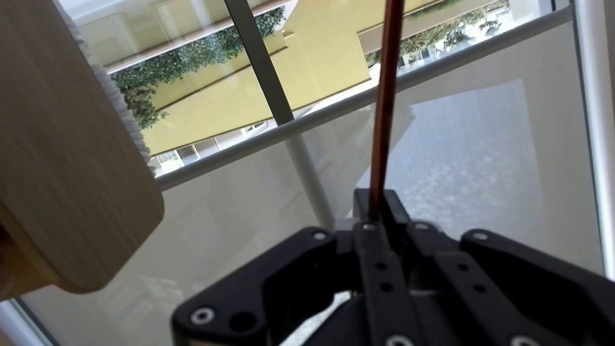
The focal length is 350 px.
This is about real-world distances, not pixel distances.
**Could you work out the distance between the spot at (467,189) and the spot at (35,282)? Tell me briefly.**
~1105 millimeters

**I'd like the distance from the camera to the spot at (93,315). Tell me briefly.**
993 millimeters from the camera.

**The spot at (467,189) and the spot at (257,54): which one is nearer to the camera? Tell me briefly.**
The nearer one is the spot at (257,54).

